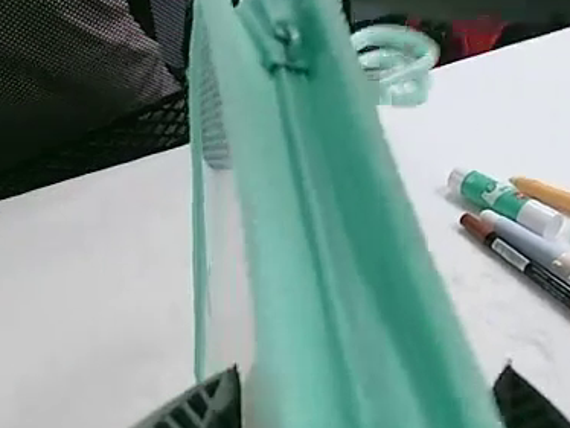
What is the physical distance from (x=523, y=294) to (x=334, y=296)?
0.285 m

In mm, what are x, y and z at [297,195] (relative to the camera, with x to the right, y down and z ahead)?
(2, -3, 124)

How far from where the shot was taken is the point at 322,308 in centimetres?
11.1

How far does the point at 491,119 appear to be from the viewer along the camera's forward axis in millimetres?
530

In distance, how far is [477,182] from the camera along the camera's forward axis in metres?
0.434

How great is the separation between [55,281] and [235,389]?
1.124ft

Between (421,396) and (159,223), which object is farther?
(159,223)

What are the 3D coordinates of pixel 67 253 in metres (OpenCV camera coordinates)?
(-0.145, 0.027, 0.459)

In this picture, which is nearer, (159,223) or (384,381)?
(384,381)

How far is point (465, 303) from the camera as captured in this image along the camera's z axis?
369 millimetres

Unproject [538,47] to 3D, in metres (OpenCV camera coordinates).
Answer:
(0.224, -0.146, 0.620)

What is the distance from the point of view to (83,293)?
422mm

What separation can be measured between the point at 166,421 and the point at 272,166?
4.9 cm

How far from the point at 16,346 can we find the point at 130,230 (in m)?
0.112

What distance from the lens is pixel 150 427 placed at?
0.107 meters

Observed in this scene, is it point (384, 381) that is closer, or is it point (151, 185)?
point (384, 381)

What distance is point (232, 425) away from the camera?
4.62 inches

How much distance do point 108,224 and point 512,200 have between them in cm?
26.8

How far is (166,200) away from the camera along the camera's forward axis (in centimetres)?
49.5

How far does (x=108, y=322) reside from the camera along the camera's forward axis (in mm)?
398

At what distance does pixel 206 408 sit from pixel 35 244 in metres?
0.389
